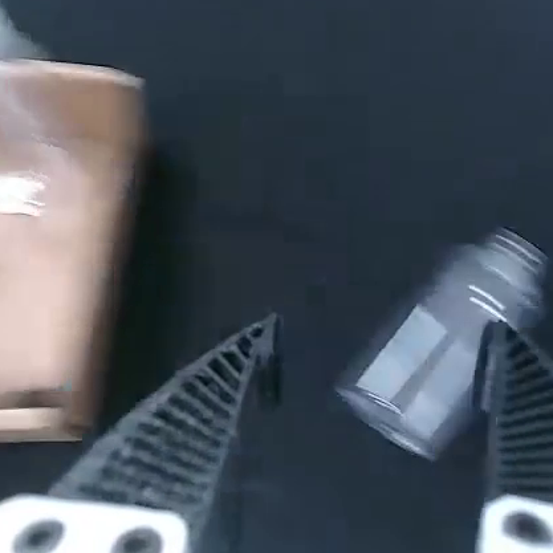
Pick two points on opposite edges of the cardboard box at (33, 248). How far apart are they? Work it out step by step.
True size ≈ 16.0 cm
Opposite edges: (33, 62), (33, 439)
Apparent size = 439 - 62 = 377 px
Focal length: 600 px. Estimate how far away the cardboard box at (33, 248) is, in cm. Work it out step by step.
Depth = focal length × true size / apparent size = 600 × 16.0 / 377 = 25.5 cm
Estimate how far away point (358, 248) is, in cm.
30.5
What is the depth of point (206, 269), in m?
0.291
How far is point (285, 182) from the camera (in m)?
0.317
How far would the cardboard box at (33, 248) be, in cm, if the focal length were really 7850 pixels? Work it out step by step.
Depth = focal length × true size / apparent size = 7850 × 16.0 / 377 = 333.2 cm
